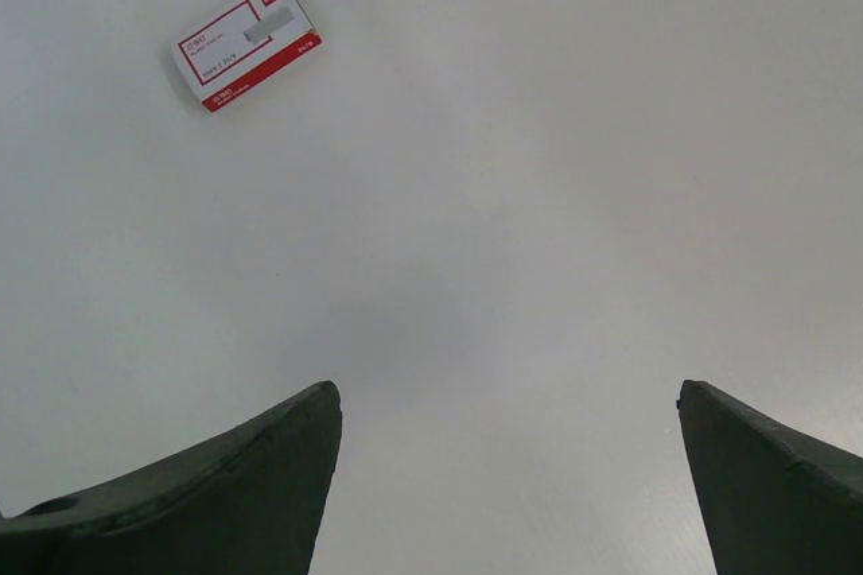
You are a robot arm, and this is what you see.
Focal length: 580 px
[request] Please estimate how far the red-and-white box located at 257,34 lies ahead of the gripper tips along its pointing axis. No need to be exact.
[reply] Approx. 22 cm
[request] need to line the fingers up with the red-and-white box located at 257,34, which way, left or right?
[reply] Left
